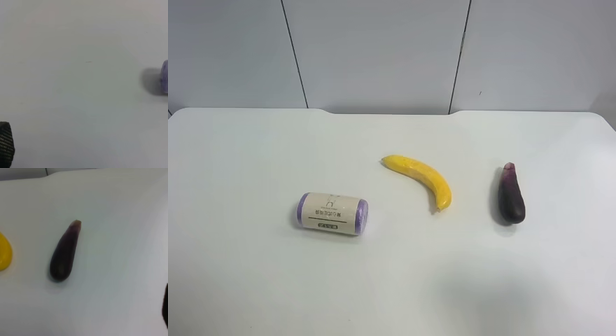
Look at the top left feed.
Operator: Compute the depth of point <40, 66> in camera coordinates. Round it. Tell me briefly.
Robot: Its depth is about 44 centimeters.
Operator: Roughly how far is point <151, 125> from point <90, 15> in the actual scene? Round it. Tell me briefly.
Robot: About 31 centimeters apart.
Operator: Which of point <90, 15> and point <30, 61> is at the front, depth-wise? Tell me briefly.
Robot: Point <30, 61>.
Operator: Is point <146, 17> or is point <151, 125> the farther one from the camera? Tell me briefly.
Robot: Point <146, 17> is farther.
